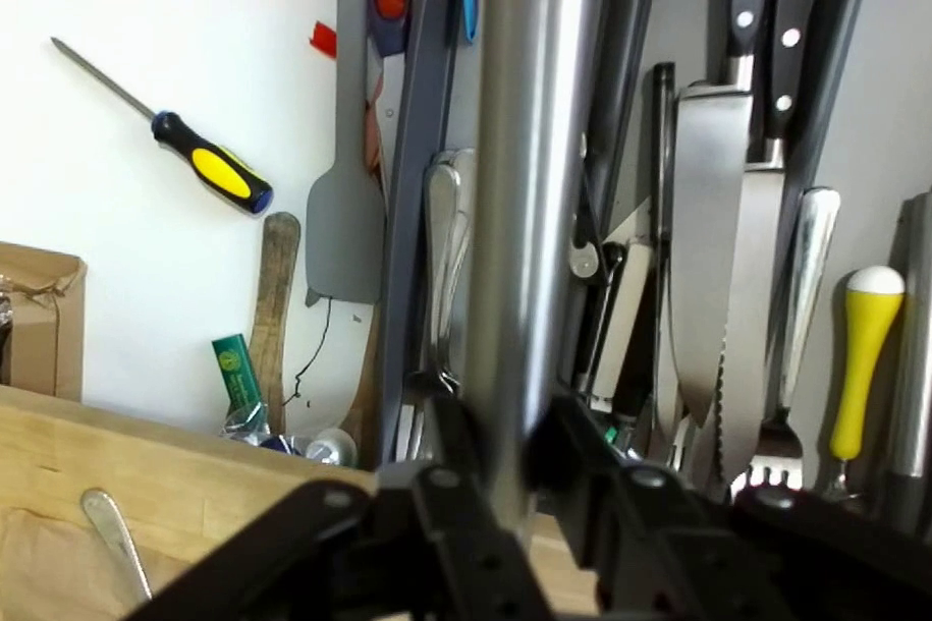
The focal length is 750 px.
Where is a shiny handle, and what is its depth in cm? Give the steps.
Pixel: (818, 207)
Edge pixels: (780, 365), (824, 188)
Apparent size = √((824 - 780)² + (365 - 188)²) = 182 px
Actual size ≈ 10.5 cm
Depth = focal length · actual size / apparent size = 750 · 10.5 / 182 = 43.3 cm
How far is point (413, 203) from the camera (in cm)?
46.8
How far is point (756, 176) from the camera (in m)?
0.427
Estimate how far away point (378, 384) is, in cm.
49.6
